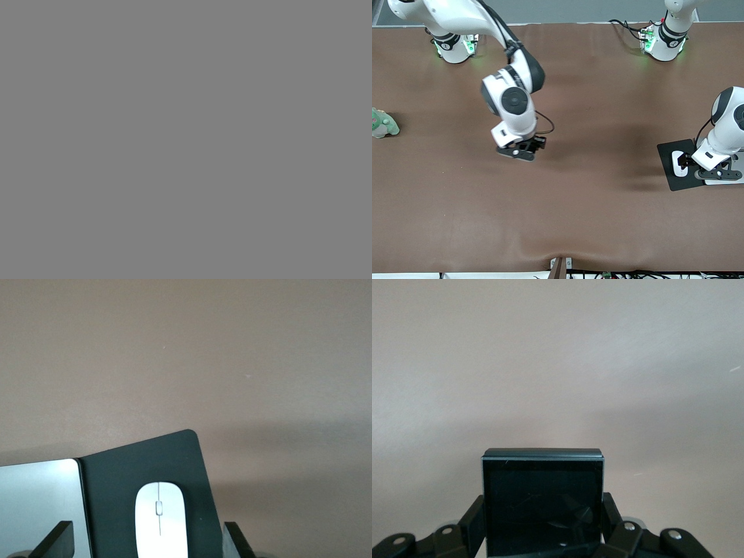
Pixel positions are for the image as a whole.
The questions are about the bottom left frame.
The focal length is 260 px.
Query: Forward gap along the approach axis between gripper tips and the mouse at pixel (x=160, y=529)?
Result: Approximately 11.7 centimetres.
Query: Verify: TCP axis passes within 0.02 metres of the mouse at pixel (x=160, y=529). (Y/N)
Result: N
